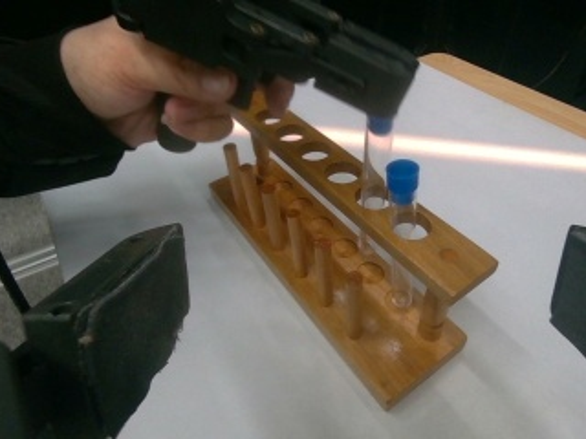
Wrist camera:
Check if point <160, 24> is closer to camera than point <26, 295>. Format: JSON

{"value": true}

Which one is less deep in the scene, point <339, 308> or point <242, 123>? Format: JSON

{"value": "point <339, 308>"}

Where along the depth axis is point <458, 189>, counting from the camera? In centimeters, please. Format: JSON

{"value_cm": 36.0}

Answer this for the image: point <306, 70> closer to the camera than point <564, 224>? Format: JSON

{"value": true}

